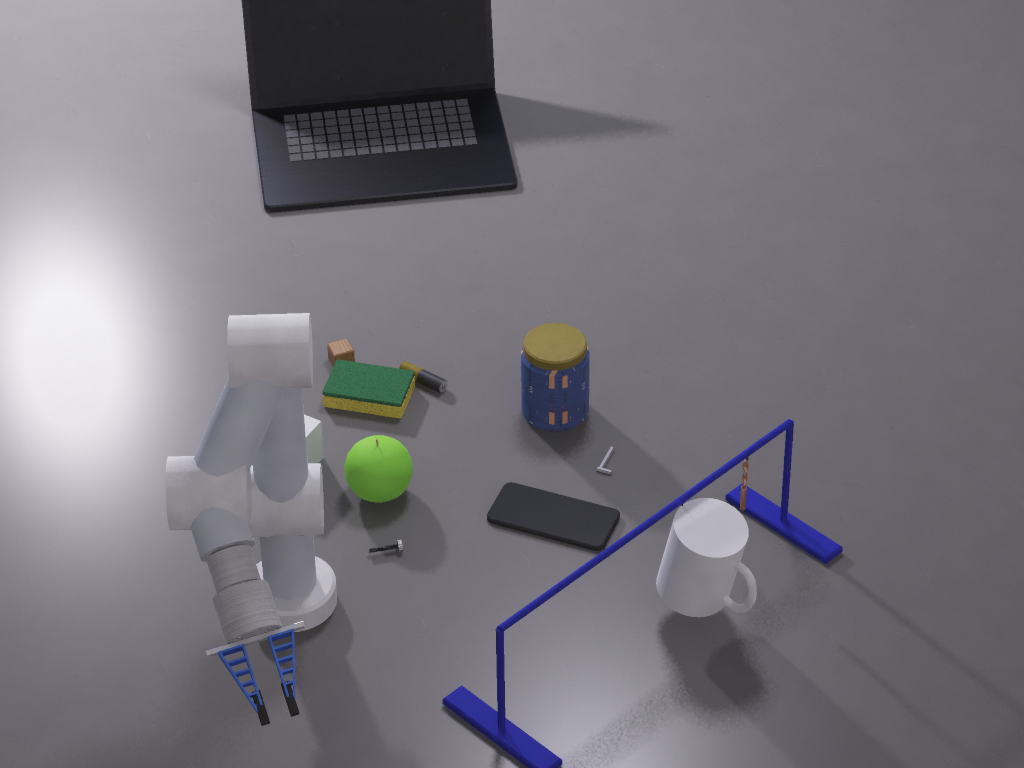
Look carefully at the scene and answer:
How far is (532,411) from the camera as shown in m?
3.630

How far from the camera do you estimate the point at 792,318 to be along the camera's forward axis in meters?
3.808

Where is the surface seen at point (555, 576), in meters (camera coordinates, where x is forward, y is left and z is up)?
(3.448, -0.051, -0.228)

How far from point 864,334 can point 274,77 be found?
947mm

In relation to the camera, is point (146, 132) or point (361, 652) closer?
point (361, 652)

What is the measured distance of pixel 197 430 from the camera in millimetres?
3653

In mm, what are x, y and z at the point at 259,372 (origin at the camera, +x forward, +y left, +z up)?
(3137, 272, 12)

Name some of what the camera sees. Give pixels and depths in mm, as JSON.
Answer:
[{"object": "sponge", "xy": [368, 388], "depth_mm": 3671}, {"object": "battery", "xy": [426, 377], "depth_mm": 3700}]

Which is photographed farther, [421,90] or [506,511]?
[421,90]

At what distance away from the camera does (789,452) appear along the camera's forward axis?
3425mm

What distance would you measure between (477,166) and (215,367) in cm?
53.0

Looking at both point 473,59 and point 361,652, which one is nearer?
point 361,652

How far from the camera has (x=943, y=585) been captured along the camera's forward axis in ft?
11.252

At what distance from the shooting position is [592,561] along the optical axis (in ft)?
10.566

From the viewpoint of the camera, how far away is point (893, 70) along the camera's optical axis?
423.5cm

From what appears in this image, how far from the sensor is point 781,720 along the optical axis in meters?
3.270

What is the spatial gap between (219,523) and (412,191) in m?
0.962

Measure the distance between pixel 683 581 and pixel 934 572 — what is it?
33.5cm
